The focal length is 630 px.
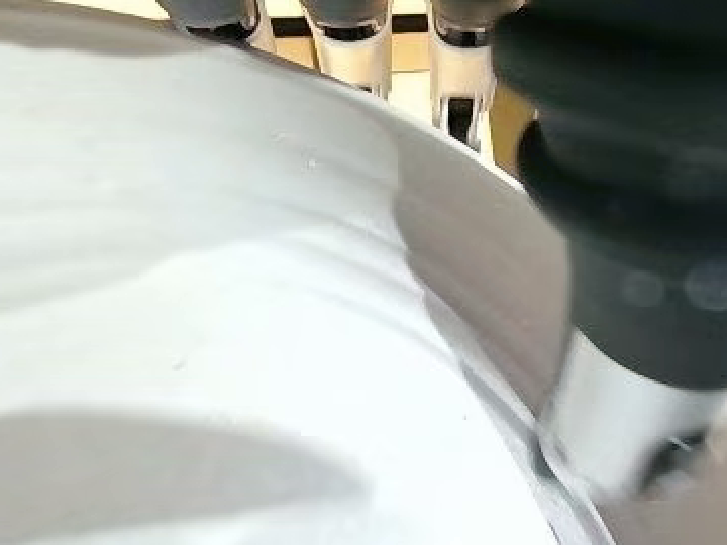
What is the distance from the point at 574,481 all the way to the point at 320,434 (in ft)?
0.14

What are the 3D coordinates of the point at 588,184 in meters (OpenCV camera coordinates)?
(0.023, -0.009, 0.065)

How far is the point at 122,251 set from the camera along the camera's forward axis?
0.379ft

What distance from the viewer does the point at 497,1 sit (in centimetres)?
8.7

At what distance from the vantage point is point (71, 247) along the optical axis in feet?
0.38

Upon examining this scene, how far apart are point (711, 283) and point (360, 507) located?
63 millimetres

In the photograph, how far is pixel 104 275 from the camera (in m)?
0.11

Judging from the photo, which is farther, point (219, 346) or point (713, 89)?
point (219, 346)

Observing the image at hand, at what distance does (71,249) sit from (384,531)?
0.236 feet

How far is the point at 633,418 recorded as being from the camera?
0.08 metres

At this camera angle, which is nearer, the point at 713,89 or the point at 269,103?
the point at 713,89

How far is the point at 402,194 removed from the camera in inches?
4.38

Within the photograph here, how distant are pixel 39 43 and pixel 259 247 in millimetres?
46

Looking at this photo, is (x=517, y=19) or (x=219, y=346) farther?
(x=219, y=346)

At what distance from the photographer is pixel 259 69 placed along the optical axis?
107 millimetres

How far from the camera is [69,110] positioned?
0.11 meters

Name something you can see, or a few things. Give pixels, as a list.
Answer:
- plate (118, 459)

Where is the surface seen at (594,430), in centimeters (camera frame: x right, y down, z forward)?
(3.3, 2.3, 8.7)
